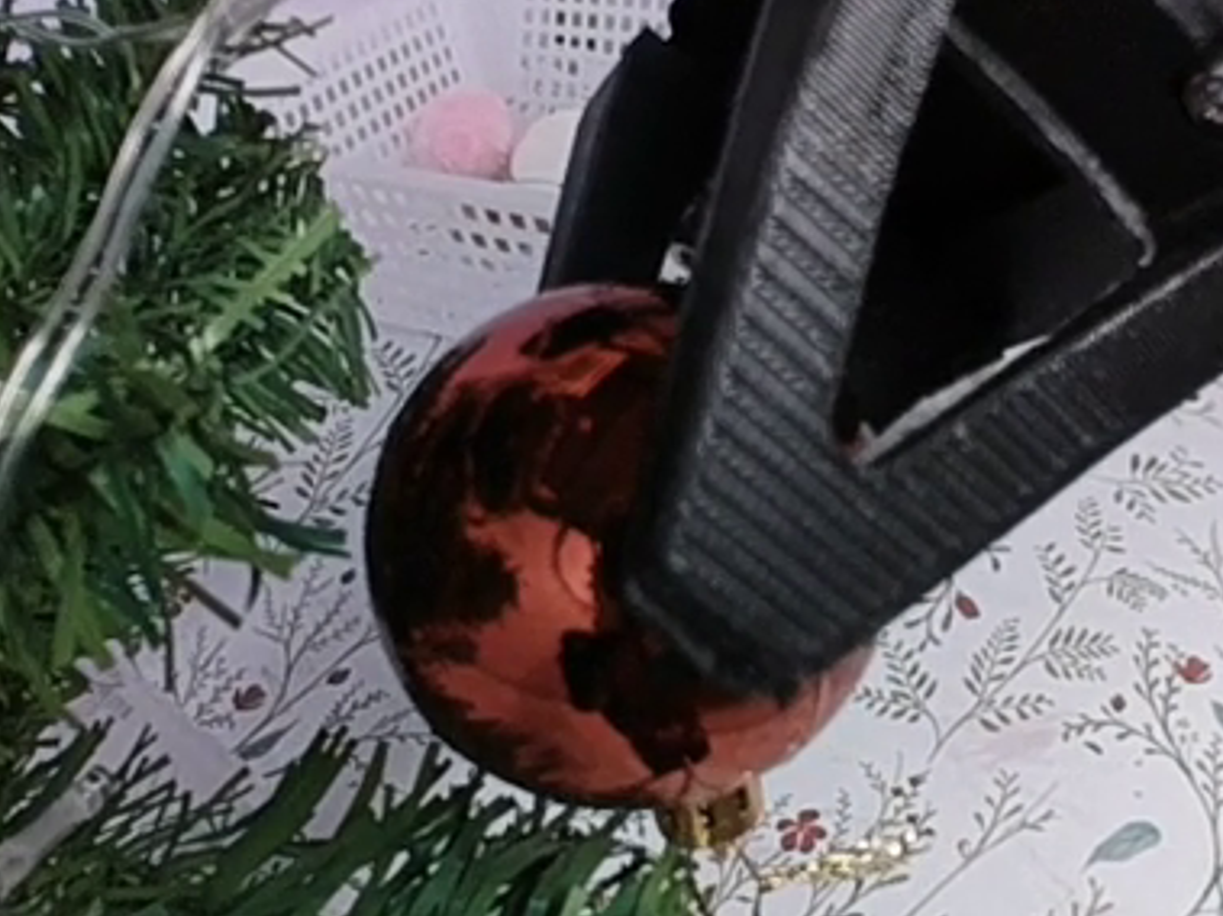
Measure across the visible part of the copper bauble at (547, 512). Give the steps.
Real span ≈ 4.7 cm
Opposite edges: (455, 345), (707, 802)
Apparent span = √((707 − 455)² + (802 − 345)²) = 522 px
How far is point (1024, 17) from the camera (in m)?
0.087
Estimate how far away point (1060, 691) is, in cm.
33.8
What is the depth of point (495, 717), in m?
0.092
